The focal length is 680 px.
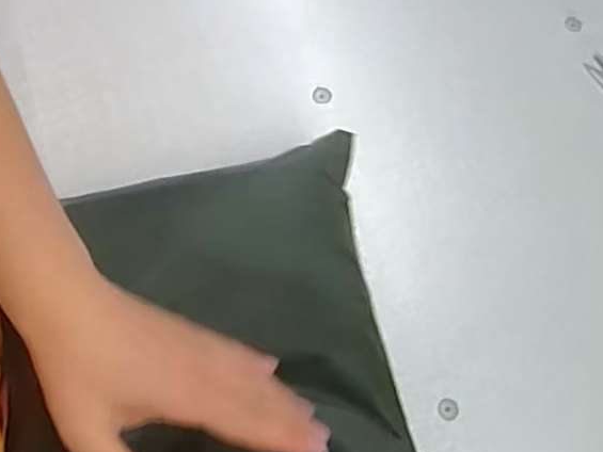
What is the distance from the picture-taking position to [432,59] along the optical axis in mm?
555

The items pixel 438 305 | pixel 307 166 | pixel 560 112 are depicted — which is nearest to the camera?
pixel 307 166

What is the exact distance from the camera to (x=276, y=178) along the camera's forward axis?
432 millimetres

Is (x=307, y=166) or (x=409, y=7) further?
(x=409, y=7)

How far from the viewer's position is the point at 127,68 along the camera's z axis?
512 mm

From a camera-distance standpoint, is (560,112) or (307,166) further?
(560,112)

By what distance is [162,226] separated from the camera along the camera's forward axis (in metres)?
0.411

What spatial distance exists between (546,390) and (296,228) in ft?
0.705

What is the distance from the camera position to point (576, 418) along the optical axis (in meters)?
0.487

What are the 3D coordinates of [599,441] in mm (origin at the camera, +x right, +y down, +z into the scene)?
(200, 146, 486)

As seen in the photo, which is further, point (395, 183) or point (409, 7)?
point (409, 7)

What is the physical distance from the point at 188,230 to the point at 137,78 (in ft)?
0.538

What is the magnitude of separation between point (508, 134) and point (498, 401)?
19.9 cm

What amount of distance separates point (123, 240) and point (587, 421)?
13.26 inches

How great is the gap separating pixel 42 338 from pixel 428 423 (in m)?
0.272

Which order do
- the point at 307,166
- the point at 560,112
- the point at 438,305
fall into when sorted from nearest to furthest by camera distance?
the point at 307,166
the point at 438,305
the point at 560,112

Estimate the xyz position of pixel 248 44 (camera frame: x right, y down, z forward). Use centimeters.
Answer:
(-4.2, -14.3, 52.7)

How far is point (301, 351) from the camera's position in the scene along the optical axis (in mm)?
401

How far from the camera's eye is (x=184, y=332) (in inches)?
13.47

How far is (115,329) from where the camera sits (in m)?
0.318

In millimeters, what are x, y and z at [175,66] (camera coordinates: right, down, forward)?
(-98, -124, 515)

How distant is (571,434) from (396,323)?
136 millimetres

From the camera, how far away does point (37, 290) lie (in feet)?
1.001
